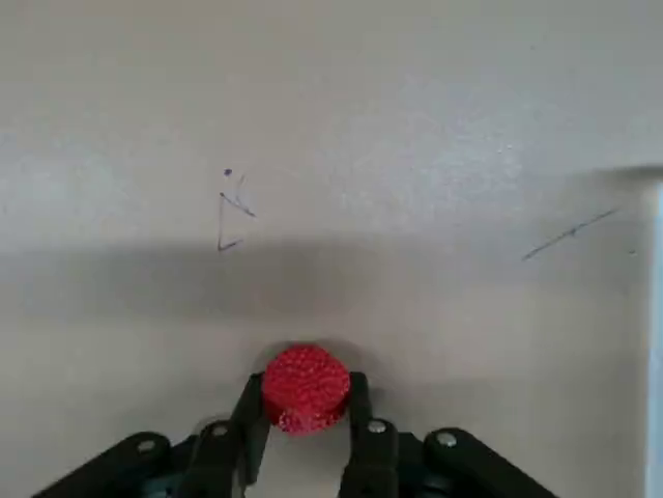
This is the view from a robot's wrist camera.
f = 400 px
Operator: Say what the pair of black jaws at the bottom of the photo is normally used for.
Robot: Gripping and holding objects
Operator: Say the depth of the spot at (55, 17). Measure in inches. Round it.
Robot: 6
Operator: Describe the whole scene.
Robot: A black two-fingered gripper reaches in from the bottom of the view, with a red, rounded, textured object between its fingertips. Beyond it is a plain, pale surface with a few dark pen-like marks, and soft shadows fall across it. A light bluish strip runs along the right edge.
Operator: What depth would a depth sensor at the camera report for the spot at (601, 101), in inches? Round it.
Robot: 6
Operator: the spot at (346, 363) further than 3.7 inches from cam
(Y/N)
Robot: Y
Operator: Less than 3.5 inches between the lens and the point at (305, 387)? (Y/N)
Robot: N
